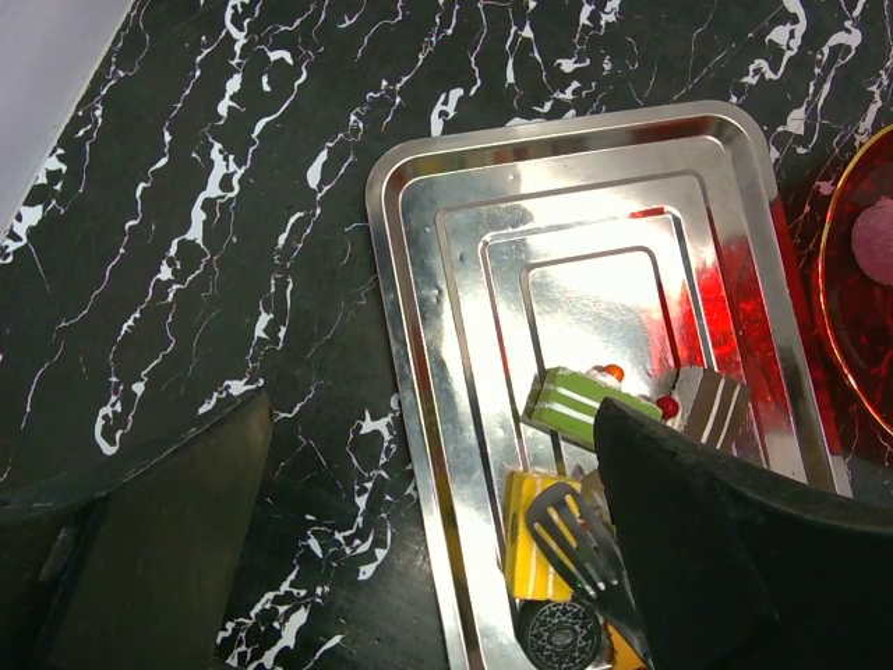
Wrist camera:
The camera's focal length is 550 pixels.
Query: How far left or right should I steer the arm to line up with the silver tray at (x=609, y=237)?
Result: right by 4.3 in
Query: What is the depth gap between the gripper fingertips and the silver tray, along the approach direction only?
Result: roughly 7.4 in
